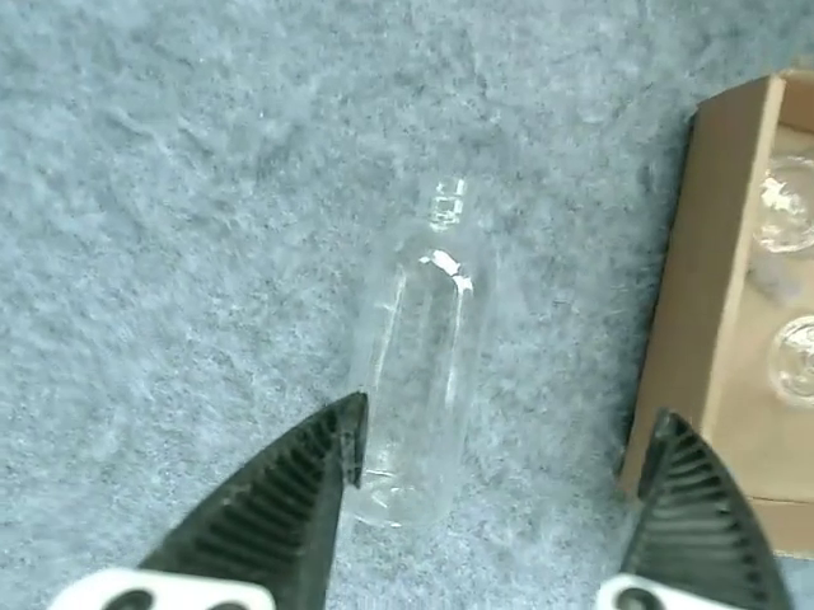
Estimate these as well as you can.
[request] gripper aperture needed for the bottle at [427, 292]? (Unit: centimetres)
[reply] 4.6 cm
